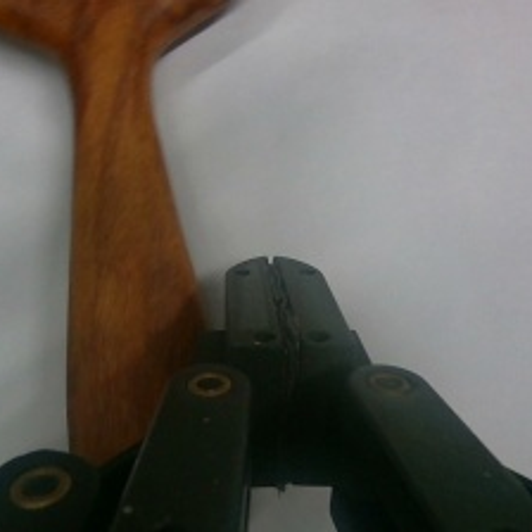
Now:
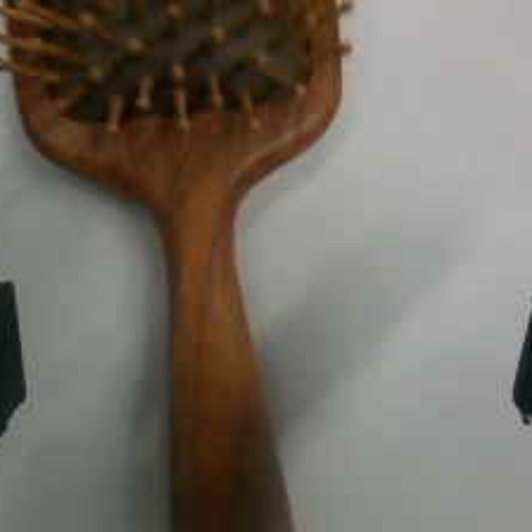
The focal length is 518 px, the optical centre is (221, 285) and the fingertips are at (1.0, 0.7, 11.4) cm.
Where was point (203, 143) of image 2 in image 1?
out of view
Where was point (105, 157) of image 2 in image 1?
[3, 1]
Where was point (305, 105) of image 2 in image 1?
out of view
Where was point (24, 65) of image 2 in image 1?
out of view
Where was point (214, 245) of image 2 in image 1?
[125, 78]
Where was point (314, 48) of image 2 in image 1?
out of view
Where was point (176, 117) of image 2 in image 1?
out of view
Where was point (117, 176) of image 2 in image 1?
[16, 16]
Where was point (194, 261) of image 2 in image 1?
[101, 93]
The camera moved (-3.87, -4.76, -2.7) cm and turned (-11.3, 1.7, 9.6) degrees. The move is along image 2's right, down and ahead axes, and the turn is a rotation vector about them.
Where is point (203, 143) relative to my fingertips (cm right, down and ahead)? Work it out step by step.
In image 1: out of view, so can't triangulate
Depth ~ 12.5 cm
Right of the camera = (x - centre x) * depth / focal length = (203 - 221) * 12.5 / 518 = -0.4 cm
Down from the camera = (y - centre y) * depth / focal length = (143 - 285) * 12.5 / 518 = -3.4 cm
Offset = (right, down, depth) - fingertips = (-0.4, -3.4, 12.5) - (1.0, 0.7, 11.4) = (-1.4, -4.1, 1.1) cm
Is that point where the fingertips would close? no
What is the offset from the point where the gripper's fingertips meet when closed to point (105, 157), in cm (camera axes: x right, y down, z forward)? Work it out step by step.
In image 1: (3, 1)
Lens distortion: small
Without the rotation = (3, 1) rotated by (11.3, -1.7, -9.6) degrees = (-108, -105)
Parallax in y = -105 - 157 = -262 px
Pixels from centre = -105 - 285 = -390 px
Depth = (focal length * move down - pixels from centre * move ahead) / parallax = (518 * (-4.76) - (-390) * (-2.7)) / (-262) = (-2465.68 - 1053) / (-262) = -3518.68 / (-262) = 13.4 cm
Right of the camera = (x - centre x) * depth / focal length = (105 - 221) * 13.4 / 518 = -3.0 cm
Down from the camera = (y - centre y) * depth / focal length = (157 - 285) * 13.4 / 518 = -3.3 cm
Offset = (right, down, depth) - fingertips = (-3.0, -3.3, 13.4) - (1.0, 0.7, 11.4) = (-4.0, -4.0, 2.0) cm
Is that point where the fingertips would close? no
